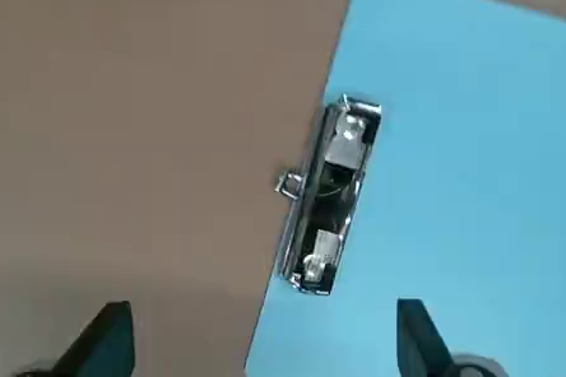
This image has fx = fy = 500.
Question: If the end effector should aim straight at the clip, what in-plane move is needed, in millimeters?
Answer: Right by 23 millimetres, up by 15 millimetres

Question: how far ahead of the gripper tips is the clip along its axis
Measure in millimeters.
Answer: Around 86 millimetres

